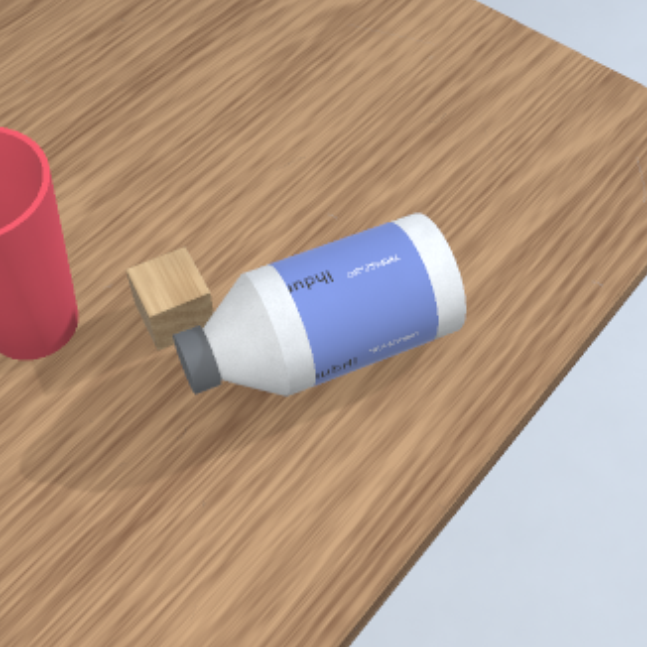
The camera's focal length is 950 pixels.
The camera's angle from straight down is 33 degrees.
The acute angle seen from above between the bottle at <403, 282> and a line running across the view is 24 degrees.
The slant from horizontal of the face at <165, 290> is 0 degrees.
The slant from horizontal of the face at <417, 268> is 23 degrees.
